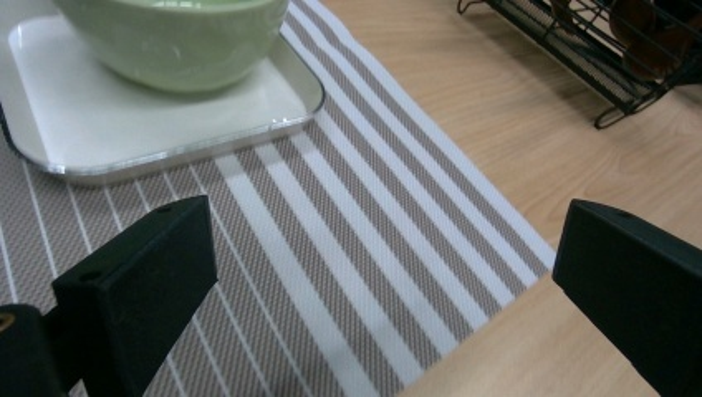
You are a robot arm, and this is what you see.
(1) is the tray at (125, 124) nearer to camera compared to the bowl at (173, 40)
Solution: no
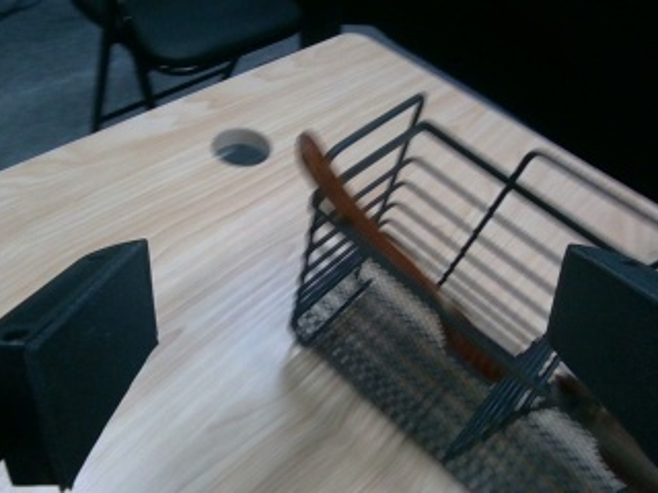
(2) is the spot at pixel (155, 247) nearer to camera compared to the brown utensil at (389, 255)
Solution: no
